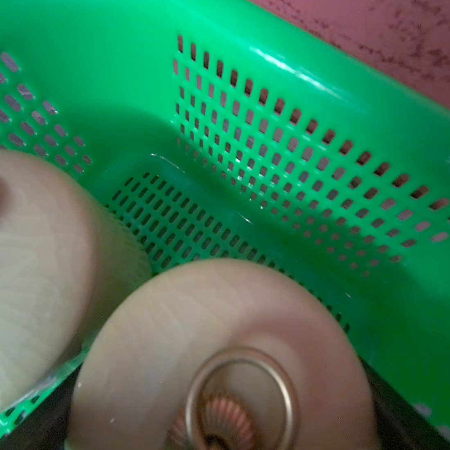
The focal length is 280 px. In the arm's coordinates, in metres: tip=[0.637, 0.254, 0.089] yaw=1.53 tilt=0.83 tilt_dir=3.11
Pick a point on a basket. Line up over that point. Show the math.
Basket: pixel (251, 147)
Where the gripper would land: (219, 374)
Error right in the image: about 0.016 m
Error up in the image: about 0.096 m
Image right, in the arm's axes = (cos(yaw), sin(yaw)) = (cos(1.53), sin(1.53)) = (0.041, 0.999)
Image up, in the arm's axes = (-sin(yaw), cos(yaw)) = (-0.999, 0.041)
Move = error right * image right + error up * image up = 0.016 * (0.041, 0.999) + 0.096 * (-0.999, 0.041) = (-0.095, 0.020) m
New position = tip + move = (0.637, 0.254) + (-0.095, 0.020) = (0.542, 0.274) m
Distance to move = sqrt((-0.095)^2 + 0.020^2) = 0.097 m
Lined up to begin with (within 0.02 m)? 0.097 >= 0.02, so no
